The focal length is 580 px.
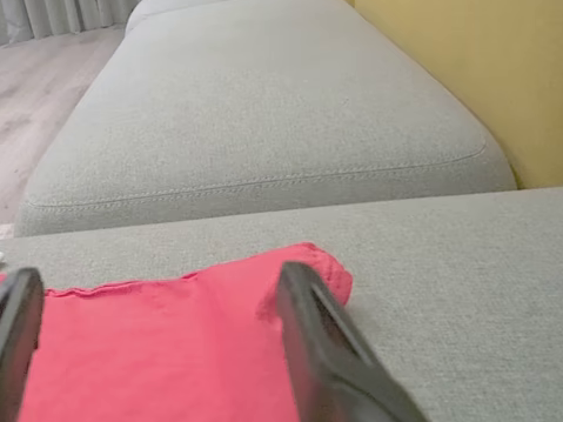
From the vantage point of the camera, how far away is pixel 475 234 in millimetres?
423

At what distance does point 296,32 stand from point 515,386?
90.9 centimetres

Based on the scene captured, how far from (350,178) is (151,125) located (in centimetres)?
26.1

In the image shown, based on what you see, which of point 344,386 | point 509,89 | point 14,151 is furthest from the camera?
point 14,151

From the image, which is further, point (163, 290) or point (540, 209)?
point (540, 209)

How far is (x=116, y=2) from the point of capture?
3.56 meters

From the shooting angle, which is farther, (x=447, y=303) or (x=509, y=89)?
(x=509, y=89)

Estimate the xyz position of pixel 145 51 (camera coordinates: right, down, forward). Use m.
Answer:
(-0.263, -0.312, 1.119)

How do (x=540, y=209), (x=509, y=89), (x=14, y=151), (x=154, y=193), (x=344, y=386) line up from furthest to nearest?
1. (x=14, y=151)
2. (x=509, y=89)
3. (x=154, y=193)
4. (x=540, y=209)
5. (x=344, y=386)

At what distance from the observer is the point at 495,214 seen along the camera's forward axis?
0.45 m

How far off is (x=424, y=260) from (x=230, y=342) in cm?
14.9

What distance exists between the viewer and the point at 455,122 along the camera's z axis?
2.316 feet

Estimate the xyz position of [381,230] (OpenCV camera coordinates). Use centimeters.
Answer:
(6.8, 1.5, 43.4)

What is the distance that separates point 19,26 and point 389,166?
11.806ft

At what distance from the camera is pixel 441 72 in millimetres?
931

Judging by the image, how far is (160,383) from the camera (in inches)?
11.49

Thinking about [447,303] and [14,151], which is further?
[14,151]

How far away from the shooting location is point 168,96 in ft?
2.65

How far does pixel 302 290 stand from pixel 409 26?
1063 mm

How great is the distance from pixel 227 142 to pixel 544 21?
332 millimetres

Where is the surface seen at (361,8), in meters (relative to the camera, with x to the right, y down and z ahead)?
(0.181, -0.478, 1.476)

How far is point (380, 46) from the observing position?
3.194 ft

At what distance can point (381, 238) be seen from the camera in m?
0.42
